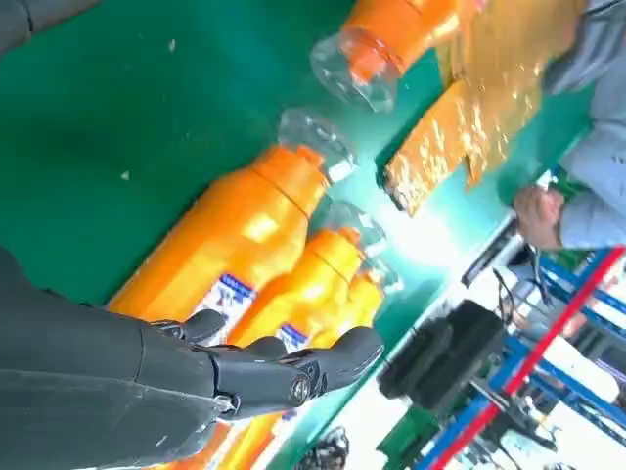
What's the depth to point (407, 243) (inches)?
About 24.1 in.
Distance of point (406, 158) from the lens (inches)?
About 18.6 in.
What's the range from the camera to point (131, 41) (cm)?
About 21.3 cm.
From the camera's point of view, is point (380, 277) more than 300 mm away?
yes
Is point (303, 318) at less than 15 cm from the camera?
no
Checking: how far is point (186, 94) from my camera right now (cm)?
Approximately 25.2 cm.
